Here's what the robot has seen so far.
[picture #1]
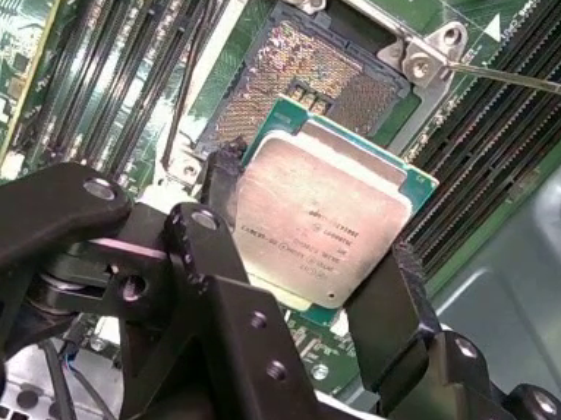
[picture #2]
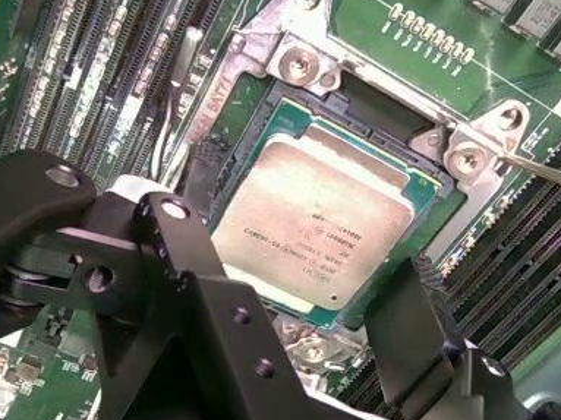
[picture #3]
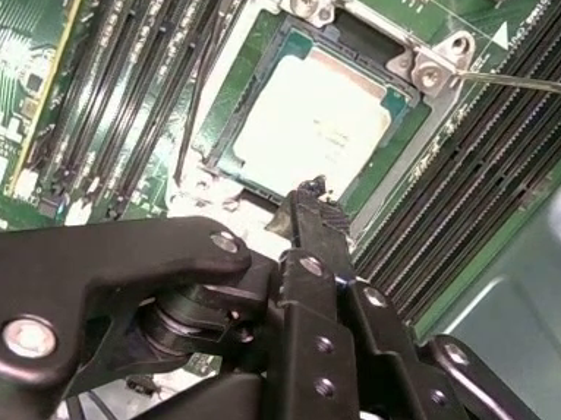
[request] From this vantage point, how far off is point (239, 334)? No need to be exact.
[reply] ~117 mm
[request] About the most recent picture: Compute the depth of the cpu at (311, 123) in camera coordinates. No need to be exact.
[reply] ~193 mm
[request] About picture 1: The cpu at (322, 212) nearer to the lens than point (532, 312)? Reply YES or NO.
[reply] YES
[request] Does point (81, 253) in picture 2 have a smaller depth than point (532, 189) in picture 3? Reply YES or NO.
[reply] YES
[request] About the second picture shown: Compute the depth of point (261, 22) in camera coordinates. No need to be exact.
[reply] ~129 mm
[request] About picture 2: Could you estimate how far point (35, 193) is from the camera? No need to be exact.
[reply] ~97 mm
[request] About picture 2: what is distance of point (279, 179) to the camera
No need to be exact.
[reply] ~139 mm
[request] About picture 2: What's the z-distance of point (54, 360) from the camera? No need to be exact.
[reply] ~179 mm
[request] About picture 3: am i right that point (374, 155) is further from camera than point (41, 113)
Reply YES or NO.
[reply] YES
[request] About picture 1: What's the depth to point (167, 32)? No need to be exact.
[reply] ~186 mm
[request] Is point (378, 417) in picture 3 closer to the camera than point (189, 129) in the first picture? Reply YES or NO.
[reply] YES
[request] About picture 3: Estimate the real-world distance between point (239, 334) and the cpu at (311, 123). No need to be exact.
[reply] ~95 mm
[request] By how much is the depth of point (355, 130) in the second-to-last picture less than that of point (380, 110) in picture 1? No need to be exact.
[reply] 59 mm
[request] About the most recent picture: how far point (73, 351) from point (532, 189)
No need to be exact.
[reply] ~185 mm
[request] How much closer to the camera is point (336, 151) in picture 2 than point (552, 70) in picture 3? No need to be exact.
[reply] 52 mm
